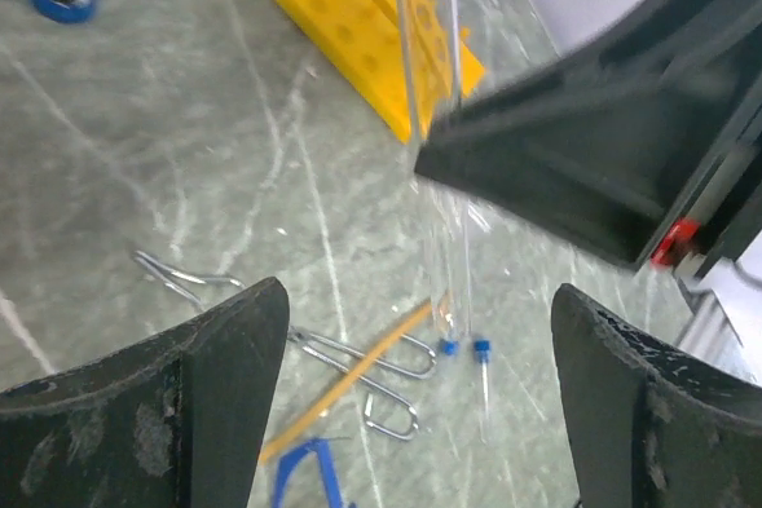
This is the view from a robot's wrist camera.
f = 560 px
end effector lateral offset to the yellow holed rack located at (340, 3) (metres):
left: 0.08
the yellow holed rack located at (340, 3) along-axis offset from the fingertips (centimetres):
36
